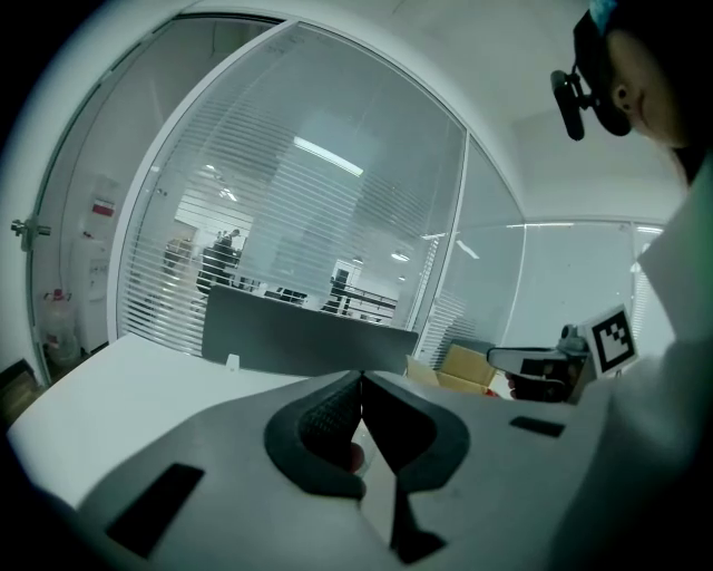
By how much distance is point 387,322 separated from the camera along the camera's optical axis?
74.3 cm

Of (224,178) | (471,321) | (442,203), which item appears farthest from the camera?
(471,321)

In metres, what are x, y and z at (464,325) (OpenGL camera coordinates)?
(0.667, -0.229, -0.969)

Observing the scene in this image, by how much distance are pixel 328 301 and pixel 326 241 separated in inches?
8.74

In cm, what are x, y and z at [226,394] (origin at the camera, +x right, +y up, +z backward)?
(-35.5, -28.0, -33.5)

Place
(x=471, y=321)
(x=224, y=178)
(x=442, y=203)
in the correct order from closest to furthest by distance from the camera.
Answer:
(x=224, y=178), (x=442, y=203), (x=471, y=321)

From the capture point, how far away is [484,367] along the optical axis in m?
0.383

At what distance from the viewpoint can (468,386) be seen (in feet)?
1.368

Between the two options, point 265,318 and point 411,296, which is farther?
point 411,296

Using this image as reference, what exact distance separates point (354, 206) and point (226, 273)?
507 millimetres

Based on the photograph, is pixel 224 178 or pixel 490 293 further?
pixel 490 293

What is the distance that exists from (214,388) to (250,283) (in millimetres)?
332

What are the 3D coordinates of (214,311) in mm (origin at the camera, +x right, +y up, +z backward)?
(-417, -64, -393)

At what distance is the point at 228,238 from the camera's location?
17.45 inches

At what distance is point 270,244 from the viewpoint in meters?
0.506

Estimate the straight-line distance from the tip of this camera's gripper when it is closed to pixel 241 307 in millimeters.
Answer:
475

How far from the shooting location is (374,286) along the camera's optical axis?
27.18 inches

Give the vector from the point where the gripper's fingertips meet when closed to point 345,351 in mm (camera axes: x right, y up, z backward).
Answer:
(-60, -179, -494)

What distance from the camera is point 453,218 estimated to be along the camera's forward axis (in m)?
0.797

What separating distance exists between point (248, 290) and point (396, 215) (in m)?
0.633

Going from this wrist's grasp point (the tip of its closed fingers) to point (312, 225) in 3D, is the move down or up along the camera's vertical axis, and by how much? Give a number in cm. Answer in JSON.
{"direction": "up", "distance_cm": 27.6}

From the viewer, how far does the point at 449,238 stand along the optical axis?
0.791 metres

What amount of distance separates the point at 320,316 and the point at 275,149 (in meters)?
0.595

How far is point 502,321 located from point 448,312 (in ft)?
3.295

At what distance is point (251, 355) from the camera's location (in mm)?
456

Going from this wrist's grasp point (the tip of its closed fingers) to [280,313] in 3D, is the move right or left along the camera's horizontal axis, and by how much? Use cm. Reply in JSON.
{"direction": "left", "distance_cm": 25.2}

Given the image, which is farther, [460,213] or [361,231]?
[460,213]
